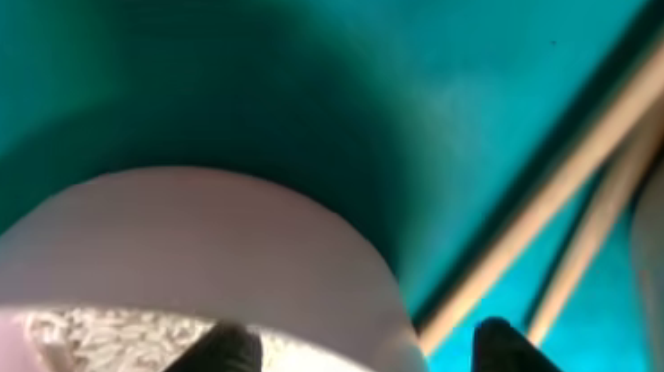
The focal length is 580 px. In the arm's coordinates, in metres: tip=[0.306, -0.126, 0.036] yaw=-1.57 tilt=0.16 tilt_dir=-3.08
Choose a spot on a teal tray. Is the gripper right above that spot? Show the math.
Teal tray: at (380, 83)
Spot straight below the gripper: (362, 323)
Error right in the image ≈ 0.003 m
Error up in the image ≈ 0.026 m
Image right, in the arm's axes = (cos(yaw), sin(yaw)) = (cos(-1.57), sin(-1.57)) = (0.001, -1.000)
Image up, in the arm's axes = (-sin(yaw), cos(yaw)) = (1.000, 0.001)
Move = error right × image right + error up × image up = 0.003 × (0.001, -1.000) + 0.026 × (1.000, 0.001) = (0.026, -0.003) m
Target = tip + move = (0.306, -0.126) + (0.026, -0.003) = (0.332, -0.129) m
Distance to move = √(0.026² + (-0.003)²) = 0.026 m
Lined up (within 0.02 m)? 0.026 ≥ 0.02, so no
